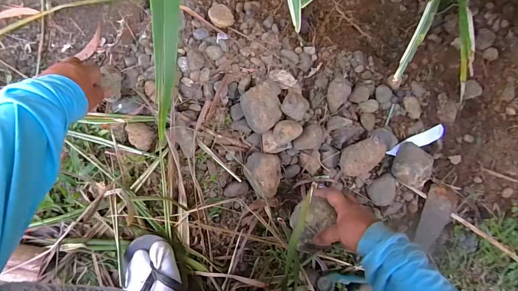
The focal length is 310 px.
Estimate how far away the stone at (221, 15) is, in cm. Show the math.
Endpoints: (207, 15), (234, 15)
Real size ≈ 4.6 cm
Size in the image = 234 - 207 = 27 px
Distance from the camera = focal length * real size / size in the image = 310 * 4.6 / 27 = 52.8 cm
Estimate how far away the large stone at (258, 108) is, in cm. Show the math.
Endpoints: (262, 82), (262, 133)
Real size ≈ 8.8 cm
Size in the image = 133 - 82 = 51 px
Distance from the camera = focal length * real size / size in the image = 310 * 8.8 / 51 = 53.5 cm
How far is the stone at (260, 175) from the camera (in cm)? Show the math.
Endpoints: (263, 153), (263, 199)
Real size ≈ 8.3 cm
Size in the image = 199 - 153 = 46 px
Distance from the camera = focal length * real size / size in the image = 310 * 8.3 / 46 = 55.9 cm
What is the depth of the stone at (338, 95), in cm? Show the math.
Endpoints: (346, 79), (330, 111)
Real size ≈ 6.5 cm
Size in the image = sqrt((346 - 330)^2 + (111 - 79)^2) = 36 px
Distance from the camera = focal length * real size / size in the image = 310 * 6.5 / 36 = 56.0 cm
